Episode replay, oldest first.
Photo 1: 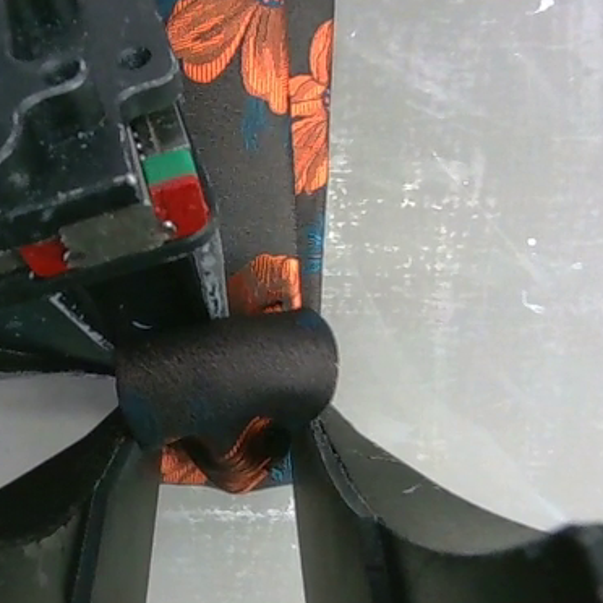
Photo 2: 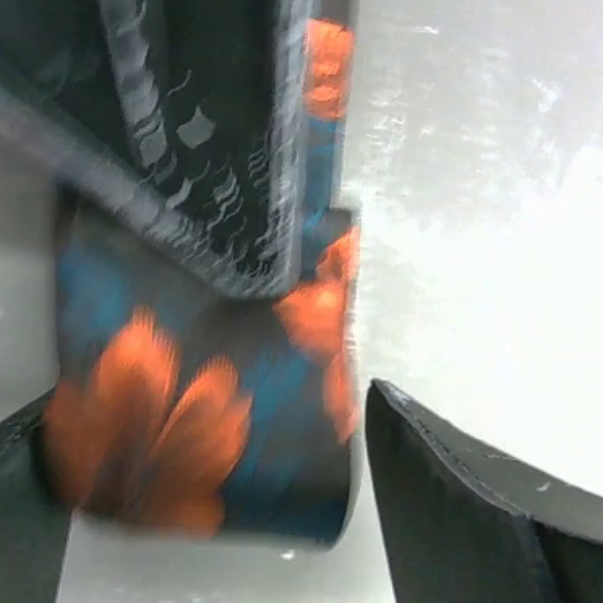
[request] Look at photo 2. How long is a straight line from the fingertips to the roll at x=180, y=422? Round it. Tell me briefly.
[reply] 4 cm, roughly.
